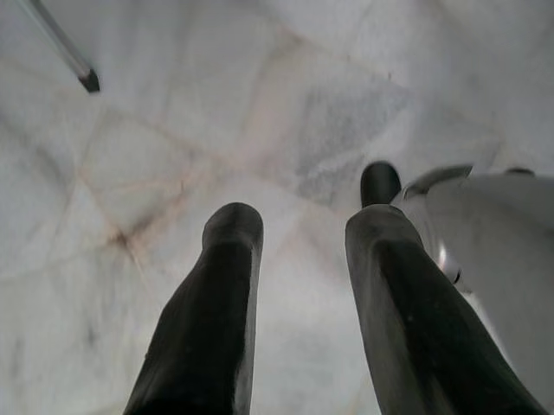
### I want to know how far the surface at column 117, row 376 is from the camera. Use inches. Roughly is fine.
Approx. 25 inches

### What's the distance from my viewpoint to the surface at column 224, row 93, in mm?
Approx. 560 millimeters

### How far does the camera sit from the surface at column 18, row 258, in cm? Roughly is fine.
Approx. 62 centimeters

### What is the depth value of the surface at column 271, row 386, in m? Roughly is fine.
Approx. 0.62 meters

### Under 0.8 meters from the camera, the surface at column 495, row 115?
Yep

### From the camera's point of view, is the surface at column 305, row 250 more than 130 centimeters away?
Nope

